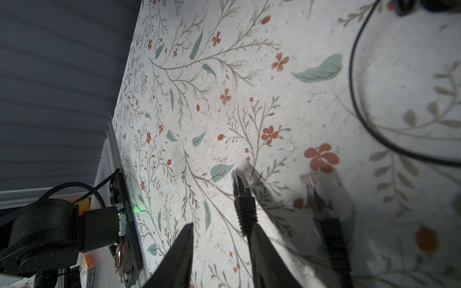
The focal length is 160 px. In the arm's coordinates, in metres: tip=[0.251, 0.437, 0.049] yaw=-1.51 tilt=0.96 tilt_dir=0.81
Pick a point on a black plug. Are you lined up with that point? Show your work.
Black plug: at (243, 197)
Spot straight below the gripper: (238, 225)
Offset right in the picture ≈ 0.002 m
Offset up in the picture ≈ 0.017 m
Picture right, in the arm's axes = (cos(yaw), sin(yaw)) = (cos(-1.51), sin(-1.51)) = (0.061, -0.998)
Picture up, in the arm's axes = (-sin(yaw), cos(yaw)) = (0.998, 0.061)
Move = offset right × picture right + offset up × picture up = 0.002 × (0.061, -0.998) + 0.017 × (0.998, 0.061) = (0.017, -0.001) m
Goal = tip + move = (0.251, 0.437) + (0.017, -0.001) = (0.268, 0.436) m
Distance to move = √(0.017² + (-0.001)²) = 0.017 m
Lined up (within 0.02 m)? 0.017 < 0.02, so yes
